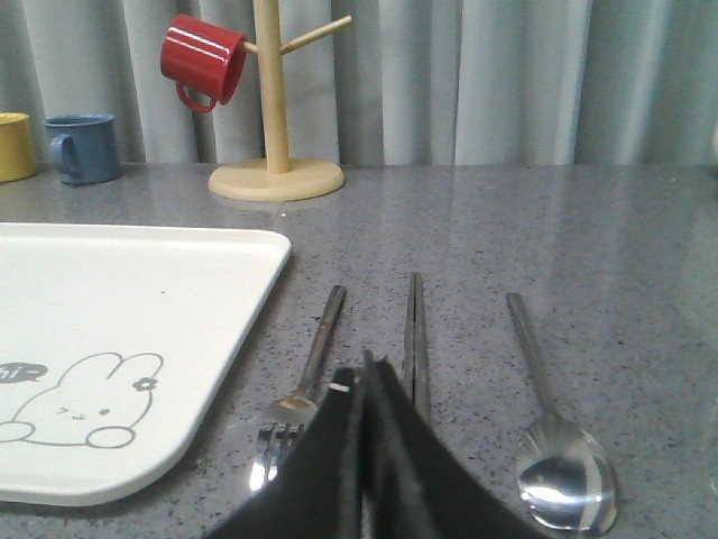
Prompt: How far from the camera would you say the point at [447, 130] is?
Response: 683 millimeters

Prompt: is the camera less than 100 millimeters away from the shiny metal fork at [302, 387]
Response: no

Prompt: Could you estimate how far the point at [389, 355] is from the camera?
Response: 300 millimeters

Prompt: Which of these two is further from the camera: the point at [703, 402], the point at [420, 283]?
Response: the point at [420, 283]

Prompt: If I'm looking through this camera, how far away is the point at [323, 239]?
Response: 464 millimeters

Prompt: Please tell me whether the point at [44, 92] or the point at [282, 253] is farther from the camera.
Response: the point at [44, 92]

